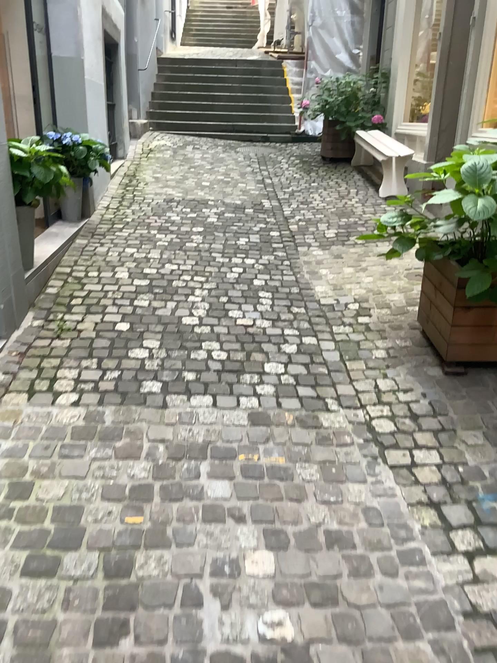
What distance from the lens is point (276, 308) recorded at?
3441 millimetres

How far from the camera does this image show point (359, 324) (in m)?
3.26

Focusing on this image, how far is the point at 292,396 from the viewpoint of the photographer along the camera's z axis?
8.43ft

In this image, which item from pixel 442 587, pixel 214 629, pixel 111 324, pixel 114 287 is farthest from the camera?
pixel 114 287

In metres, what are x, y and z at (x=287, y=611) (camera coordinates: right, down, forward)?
(0.11, 0.81, 1.54)

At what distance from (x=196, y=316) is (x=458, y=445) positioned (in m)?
1.65

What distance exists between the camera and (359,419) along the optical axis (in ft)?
7.97

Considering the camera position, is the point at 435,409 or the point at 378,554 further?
the point at 435,409

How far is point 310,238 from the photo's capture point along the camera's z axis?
4.68m

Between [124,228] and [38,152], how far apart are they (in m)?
1.76

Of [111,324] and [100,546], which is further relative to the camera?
[111,324]

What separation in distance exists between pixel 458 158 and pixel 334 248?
211 cm

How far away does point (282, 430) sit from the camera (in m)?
2.32

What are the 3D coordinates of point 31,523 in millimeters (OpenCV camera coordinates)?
(-689, 633, 1748)

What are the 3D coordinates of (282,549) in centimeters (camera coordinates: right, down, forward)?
(11, 71, 174)

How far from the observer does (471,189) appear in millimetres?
2252

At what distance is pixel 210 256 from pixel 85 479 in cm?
250

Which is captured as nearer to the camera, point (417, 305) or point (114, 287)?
point (417, 305)

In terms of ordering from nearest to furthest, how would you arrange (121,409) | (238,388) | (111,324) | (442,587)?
(442,587) → (121,409) → (238,388) → (111,324)

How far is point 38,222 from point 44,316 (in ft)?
6.06

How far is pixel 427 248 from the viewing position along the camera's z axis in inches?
103

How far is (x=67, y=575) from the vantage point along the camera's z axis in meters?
1.59

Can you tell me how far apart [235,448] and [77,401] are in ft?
2.44
